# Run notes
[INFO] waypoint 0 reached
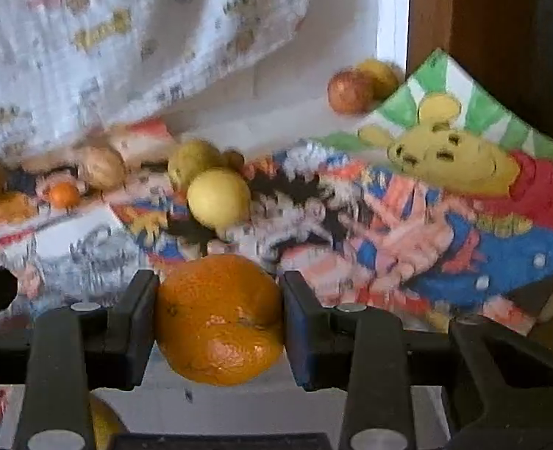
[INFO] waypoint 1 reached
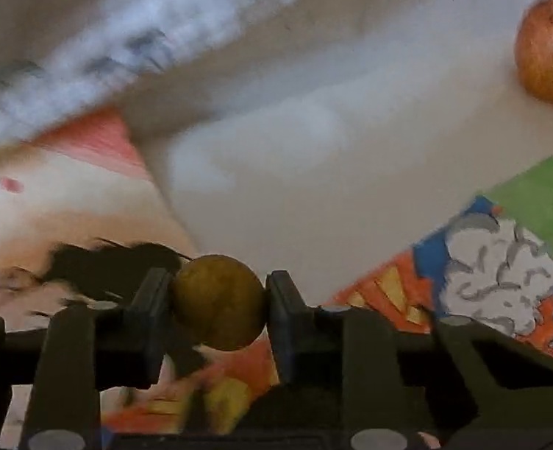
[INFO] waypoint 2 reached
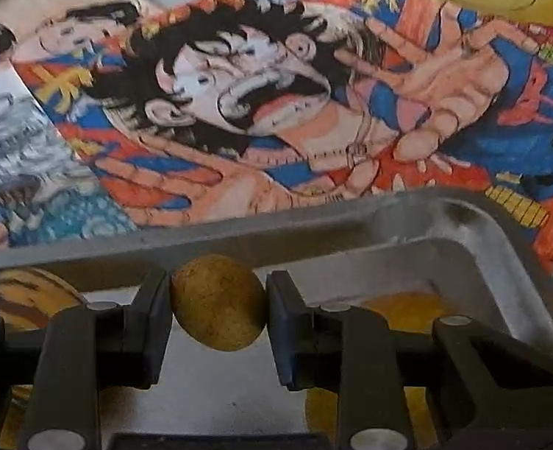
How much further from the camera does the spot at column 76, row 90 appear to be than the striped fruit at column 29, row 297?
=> 17.3 centimetres
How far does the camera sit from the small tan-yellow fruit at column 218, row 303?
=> 11.9 centimetres
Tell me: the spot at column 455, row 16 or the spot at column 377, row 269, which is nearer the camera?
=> The spot at column 377, row 269
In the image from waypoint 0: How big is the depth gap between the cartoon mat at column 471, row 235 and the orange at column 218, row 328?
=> 35.3 centimetres
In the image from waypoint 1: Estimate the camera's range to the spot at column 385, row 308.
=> 21.8 centimetres
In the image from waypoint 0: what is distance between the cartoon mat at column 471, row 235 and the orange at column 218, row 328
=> 40.0 centimetres
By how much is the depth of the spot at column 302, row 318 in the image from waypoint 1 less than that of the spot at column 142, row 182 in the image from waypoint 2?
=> 18.2 centimetres
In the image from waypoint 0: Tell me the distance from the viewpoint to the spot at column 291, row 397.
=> 36.7 centimetres
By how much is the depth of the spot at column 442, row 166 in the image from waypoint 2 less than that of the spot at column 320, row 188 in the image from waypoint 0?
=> 31.3 centimetres
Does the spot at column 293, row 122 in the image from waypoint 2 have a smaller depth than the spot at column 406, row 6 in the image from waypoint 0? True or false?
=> True
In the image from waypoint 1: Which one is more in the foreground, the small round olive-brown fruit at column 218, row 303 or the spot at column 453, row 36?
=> The small round olive-brown fruit at column 218, row 303
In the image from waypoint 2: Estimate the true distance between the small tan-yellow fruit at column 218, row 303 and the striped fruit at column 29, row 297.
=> 9.1 centimetres
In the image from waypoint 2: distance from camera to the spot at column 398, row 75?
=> 34.1 centimetres
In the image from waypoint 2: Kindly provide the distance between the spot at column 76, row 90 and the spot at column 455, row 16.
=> 26.5 centimetres
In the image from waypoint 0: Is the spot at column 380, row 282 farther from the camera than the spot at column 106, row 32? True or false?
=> False
